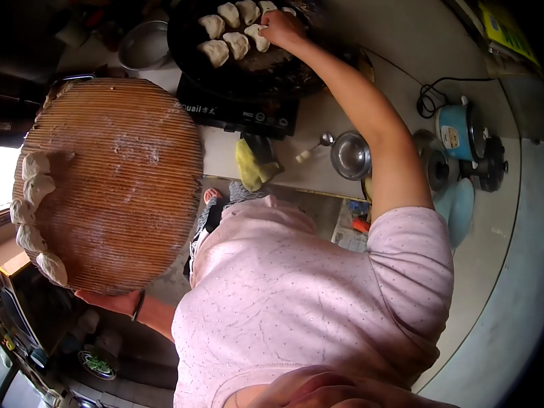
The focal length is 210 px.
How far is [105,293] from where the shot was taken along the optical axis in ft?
0.793

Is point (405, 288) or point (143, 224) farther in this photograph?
point (143, 224)

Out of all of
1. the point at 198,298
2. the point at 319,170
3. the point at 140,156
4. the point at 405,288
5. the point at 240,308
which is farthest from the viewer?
the point at 319,170

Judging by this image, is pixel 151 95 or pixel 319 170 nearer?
pixel 151 95

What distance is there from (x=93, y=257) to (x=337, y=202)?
1.521 metres

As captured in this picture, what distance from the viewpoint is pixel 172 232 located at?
30.2 cm

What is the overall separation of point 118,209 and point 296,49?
1.287ft

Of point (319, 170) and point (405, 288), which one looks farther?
point (319, 170)

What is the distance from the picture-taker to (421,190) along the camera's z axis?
0.205 m

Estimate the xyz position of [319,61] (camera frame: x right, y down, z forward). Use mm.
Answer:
(82, -224, 269)

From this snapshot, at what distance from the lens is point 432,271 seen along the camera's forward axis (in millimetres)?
144

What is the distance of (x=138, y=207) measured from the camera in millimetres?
278

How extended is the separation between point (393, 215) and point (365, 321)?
0.372 ft

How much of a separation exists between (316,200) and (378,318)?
1.351 meters

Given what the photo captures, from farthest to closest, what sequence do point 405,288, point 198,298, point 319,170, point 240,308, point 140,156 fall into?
point 319,170 → point 140,156 → point 198,298 → point 240,308 → point 405,288

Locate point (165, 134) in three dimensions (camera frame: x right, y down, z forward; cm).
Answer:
(-17.0, -11.4, 29.3)

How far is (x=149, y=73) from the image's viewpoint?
1.452 ft

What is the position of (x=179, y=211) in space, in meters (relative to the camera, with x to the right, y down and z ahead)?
(-0.146, 0.013, 0.307)

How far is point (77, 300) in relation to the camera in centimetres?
117.5

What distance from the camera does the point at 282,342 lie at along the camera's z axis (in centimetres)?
16.4

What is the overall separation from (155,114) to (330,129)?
47.4 cm

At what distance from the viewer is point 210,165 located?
0.541 m

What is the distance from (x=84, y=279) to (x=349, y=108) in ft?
1.703
